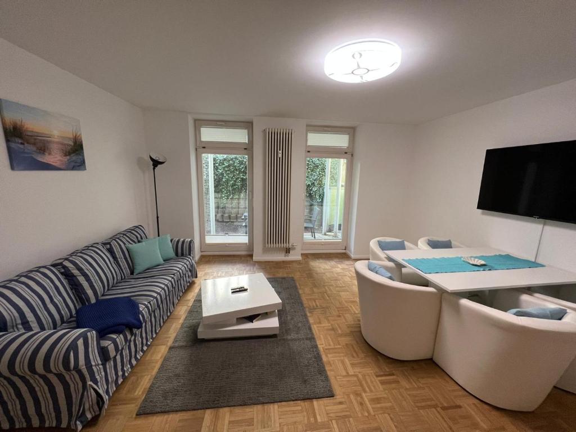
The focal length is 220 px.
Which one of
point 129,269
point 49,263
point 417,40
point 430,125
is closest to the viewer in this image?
point 417,40

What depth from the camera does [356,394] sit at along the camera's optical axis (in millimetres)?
1645

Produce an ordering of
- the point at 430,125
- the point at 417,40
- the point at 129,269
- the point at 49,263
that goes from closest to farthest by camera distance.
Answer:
the point at 417,40
the point at 49,263
the point at 129,269
the point at 430,125

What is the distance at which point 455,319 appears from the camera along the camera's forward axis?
170cm

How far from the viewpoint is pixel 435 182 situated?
3.64 m

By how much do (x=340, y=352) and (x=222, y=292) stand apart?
51.4 inches

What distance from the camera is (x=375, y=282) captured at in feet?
6.15

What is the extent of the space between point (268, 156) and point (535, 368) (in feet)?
12.1

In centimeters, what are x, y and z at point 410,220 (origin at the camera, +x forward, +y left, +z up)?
(424, -231, -9)

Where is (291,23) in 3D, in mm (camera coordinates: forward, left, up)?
(1377, -22, 1182)

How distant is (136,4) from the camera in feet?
4.10

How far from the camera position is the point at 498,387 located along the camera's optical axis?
1514mm

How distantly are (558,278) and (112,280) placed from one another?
4.08 m

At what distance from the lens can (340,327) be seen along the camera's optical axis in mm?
2379

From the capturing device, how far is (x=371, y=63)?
5.39ft

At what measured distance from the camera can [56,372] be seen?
1.26 m

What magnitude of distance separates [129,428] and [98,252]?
158 cm

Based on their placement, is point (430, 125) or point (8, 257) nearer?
point (8, 257)

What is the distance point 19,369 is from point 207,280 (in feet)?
5.06

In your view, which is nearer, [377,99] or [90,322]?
[90,322]

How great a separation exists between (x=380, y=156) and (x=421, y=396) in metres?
3.56

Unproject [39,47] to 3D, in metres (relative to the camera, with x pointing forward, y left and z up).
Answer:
(1.70, 1.88, 1.28)

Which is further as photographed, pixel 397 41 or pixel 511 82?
pixel 511 82
